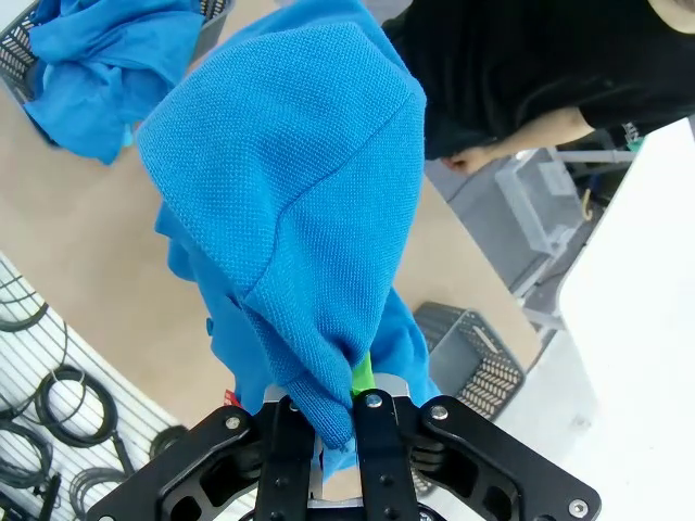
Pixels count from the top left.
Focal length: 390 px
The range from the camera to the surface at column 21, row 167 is 438 mm.
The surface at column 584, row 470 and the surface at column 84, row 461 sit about 1835 mm from each other.
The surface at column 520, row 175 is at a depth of 1824 mm.
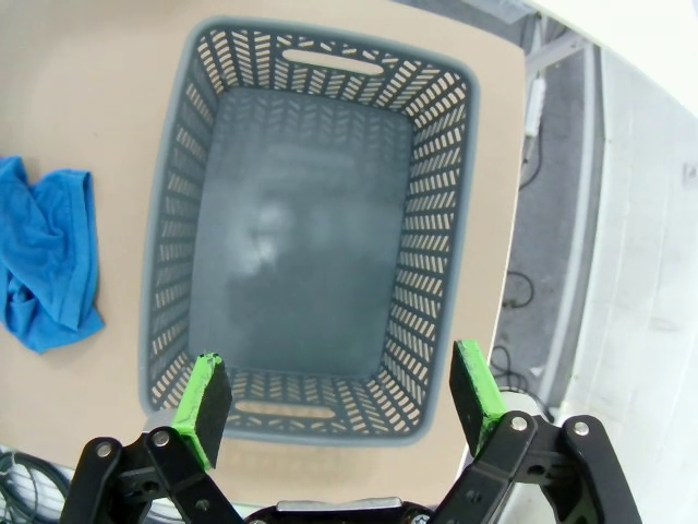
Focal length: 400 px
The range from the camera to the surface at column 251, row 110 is 388 mm.
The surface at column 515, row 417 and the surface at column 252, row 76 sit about 381 mm from each other.
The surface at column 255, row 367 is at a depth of 404 mm.
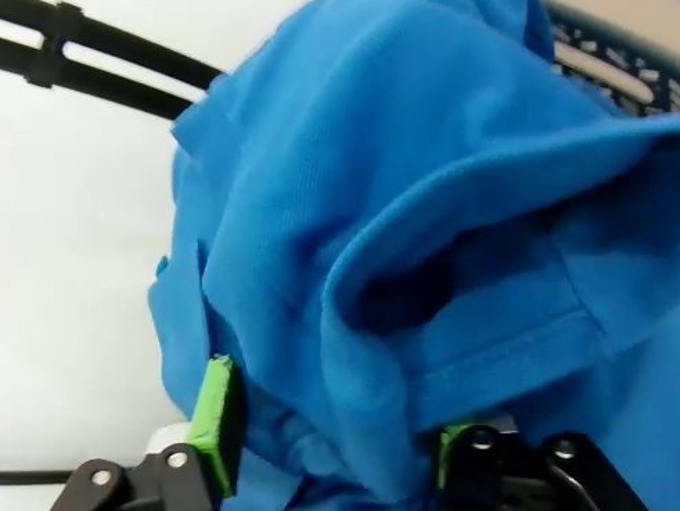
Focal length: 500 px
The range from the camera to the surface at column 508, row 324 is 104 mm.
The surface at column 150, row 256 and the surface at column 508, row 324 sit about 710 mm from each other.
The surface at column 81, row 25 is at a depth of 325 mm.
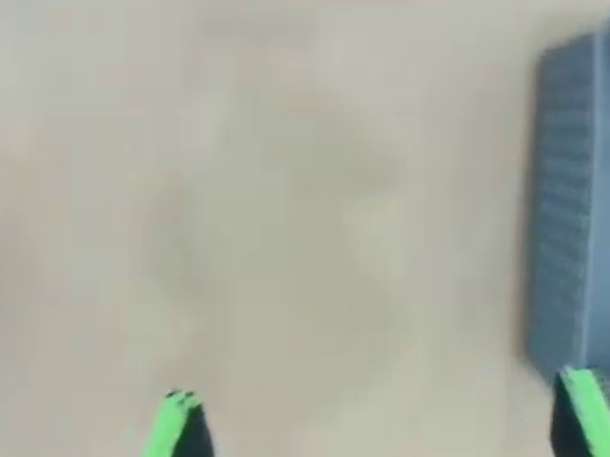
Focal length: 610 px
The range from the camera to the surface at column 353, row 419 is 503 mm.
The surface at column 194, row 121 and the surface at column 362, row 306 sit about 200 mm from each other.
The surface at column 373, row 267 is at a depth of 488 mm.
